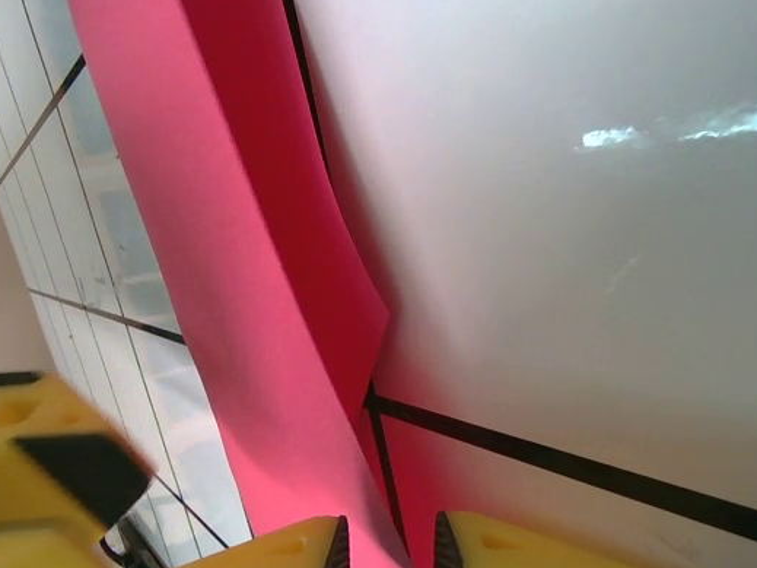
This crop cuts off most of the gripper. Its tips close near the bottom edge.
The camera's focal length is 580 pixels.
> Tell me the along-axis distance from the gripper's tips to the white tile at pixel (178, 393). Round it.
13cm
> Left/right offset of the white tile at pixel (178, 393) with respect to the end effector? Round it.
left 9cm
